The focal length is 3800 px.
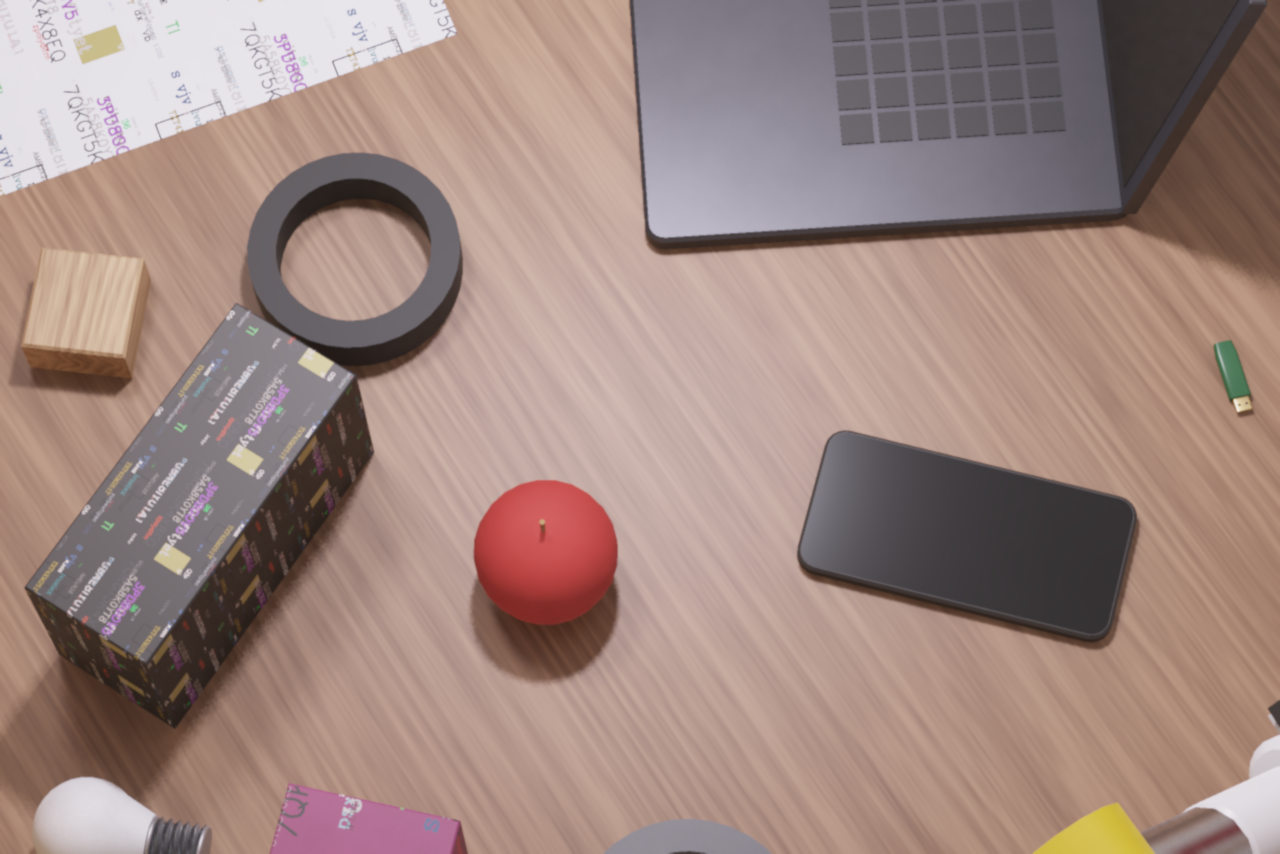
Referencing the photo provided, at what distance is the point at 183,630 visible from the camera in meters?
1.718

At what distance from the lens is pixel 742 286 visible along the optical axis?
6.124 ft

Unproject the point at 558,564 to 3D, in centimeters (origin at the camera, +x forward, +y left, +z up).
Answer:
(175.3, 3.8, -6.4)

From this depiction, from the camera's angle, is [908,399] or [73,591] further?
[908,399]

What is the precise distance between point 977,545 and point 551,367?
22.6 centimetres

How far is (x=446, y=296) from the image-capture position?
184.4cm

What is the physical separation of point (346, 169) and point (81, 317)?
149 millimetres

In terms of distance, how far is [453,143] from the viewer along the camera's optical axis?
74.71 inches

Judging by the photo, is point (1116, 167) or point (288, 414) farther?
point (1116, 167)

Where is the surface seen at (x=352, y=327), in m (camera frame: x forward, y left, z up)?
(1.836, 0.139, 0.048)

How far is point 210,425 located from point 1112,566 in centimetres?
43.1

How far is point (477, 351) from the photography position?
6.091ft

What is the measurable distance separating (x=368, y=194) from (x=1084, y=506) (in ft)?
1.265

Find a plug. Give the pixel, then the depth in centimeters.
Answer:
(1233,375), 183.8 centimeters

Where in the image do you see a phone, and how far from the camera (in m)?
(967, 536), 1.808 m

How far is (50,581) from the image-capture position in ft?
5.613

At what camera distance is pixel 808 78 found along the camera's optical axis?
1894mm

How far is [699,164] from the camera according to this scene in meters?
1.878

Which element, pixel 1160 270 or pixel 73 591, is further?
pixel 1160 270
